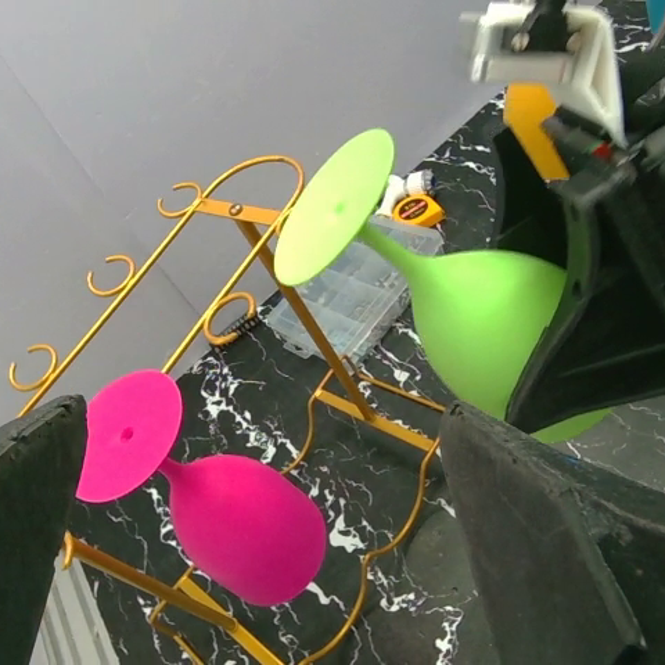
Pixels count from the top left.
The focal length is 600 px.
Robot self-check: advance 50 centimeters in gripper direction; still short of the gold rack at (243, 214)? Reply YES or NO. NO
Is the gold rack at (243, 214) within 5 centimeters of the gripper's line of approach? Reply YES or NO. NO
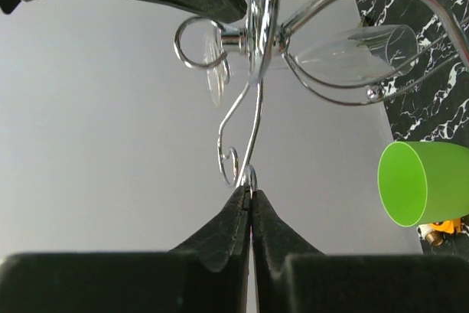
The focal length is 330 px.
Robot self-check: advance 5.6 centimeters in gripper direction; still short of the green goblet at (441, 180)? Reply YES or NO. YES
